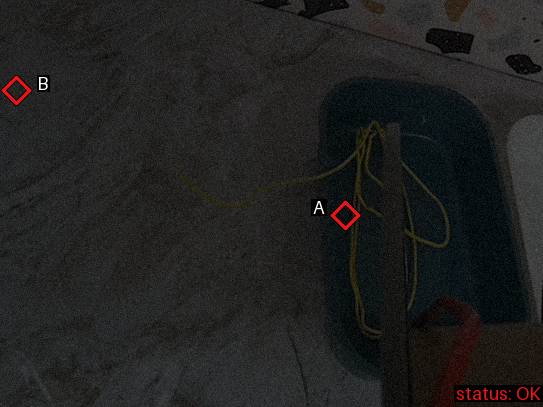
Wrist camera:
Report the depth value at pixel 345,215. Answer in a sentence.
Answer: The camera is 48.7 centimeters from pixel 345,215.
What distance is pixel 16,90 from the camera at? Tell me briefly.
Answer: Roughly 50.5 centimeters.
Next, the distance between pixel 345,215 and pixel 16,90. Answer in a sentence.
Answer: They're about 27.8 centimeters apart.
